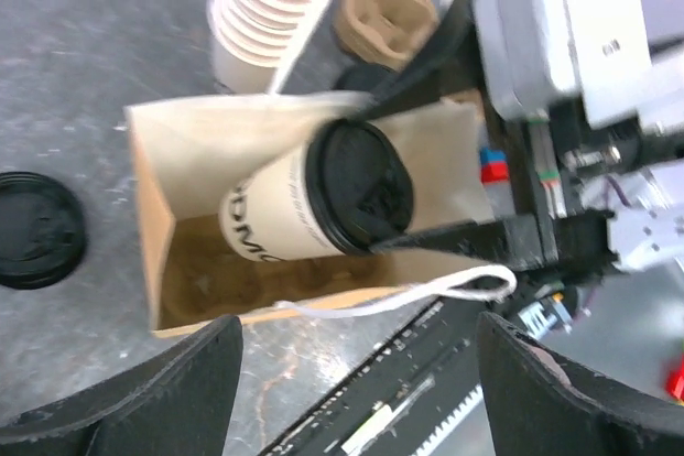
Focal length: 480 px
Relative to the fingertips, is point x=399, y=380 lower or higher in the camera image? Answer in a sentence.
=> In the camera image, point x=399, y=380 appears lower than the fingertips.
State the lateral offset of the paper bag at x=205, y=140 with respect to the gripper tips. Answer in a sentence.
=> The side-to-side move that centers the gripper on the paper bag is 9.3 cm to the left.
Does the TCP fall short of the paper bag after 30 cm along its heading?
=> no
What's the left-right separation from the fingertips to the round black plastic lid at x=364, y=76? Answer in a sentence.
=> With respect to the gripper tips, the lateral displacement of the round black plastic lid at x=364, y=76 is 0.5 cm to the right.
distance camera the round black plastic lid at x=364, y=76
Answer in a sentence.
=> Along the camera's viewing axis, the round black plastic lid at x=364, y=76 is 46.0 cm out.
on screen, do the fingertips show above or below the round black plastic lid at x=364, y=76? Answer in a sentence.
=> In the image, the fingertips are below the round black plastic lid at x=364, y=76.
